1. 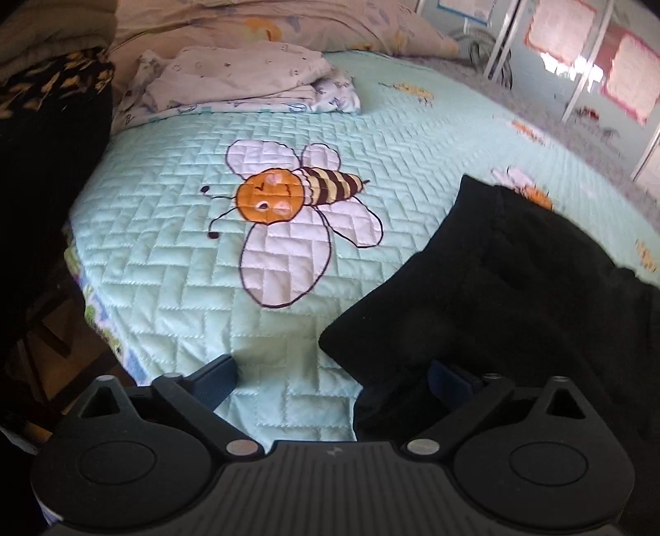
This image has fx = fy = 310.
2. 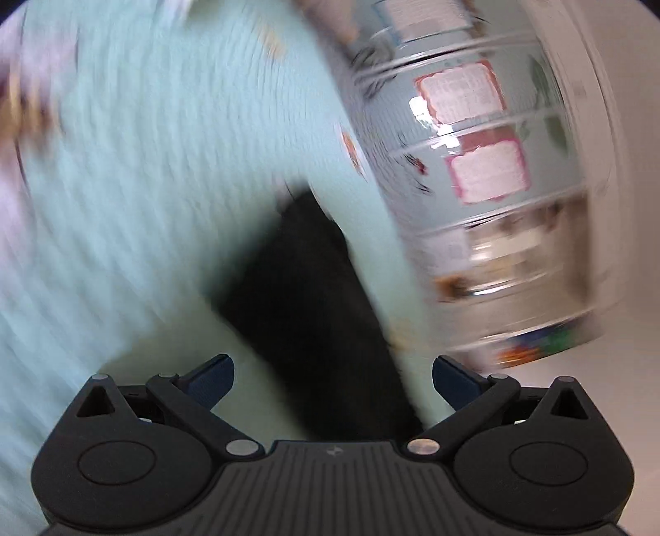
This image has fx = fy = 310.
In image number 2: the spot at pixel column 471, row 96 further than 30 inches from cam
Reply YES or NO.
YES.
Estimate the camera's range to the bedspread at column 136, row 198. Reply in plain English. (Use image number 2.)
The camera is separated from the bedspread at column 136, row 198 by 4.9 inches.
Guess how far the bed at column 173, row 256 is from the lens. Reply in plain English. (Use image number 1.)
The image puts the bed at column 173, row 256 at a depth of 7.1 inches.
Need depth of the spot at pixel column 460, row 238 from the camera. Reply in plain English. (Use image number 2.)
The spot at pixel column 460, row 238 has a depth from the camera of 97.6 inches.
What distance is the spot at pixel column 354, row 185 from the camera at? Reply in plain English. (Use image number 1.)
Relative to the camera, the spot at pixel column 354, row 185 sits at a depth of 10.4 inches.
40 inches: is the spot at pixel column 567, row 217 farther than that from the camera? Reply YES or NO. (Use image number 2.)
YES.
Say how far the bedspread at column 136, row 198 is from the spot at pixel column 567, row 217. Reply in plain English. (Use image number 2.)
The 3D distance between the bedspread at column 136, row 198 and the spot at pixel column 567, row 217 comes to 143.8 inches.
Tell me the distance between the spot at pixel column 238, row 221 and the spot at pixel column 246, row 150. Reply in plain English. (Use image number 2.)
distance from the spot at pixel column 238, row 221 to the spot at pixel column 246, row 150 is roughly 3.0 inches
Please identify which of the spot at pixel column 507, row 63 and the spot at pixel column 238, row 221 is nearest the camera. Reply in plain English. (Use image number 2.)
Comparing how far the spot at pixel column 507, row 63 and the spot at pixel column 238, row 221 are from the camera, the nearer is the spot at pixel column 238, row 221.
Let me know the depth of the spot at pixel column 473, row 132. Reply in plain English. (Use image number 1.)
The spot at pixel column 473, row 132 appears at a camera distance of 17.6 inches.
